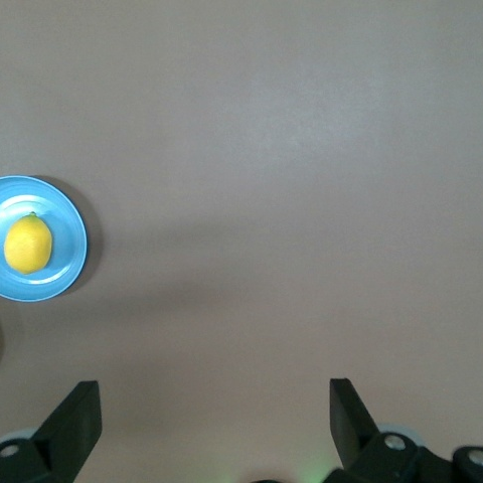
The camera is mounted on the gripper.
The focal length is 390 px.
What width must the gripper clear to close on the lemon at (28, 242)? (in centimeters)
It's about 7.1 centimeters across.
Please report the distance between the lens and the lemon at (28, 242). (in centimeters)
That's 56.0 centimeters.
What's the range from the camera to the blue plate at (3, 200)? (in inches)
I'd say 23.7 inches.
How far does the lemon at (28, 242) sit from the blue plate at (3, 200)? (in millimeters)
Somewhere around 100 millimeters.
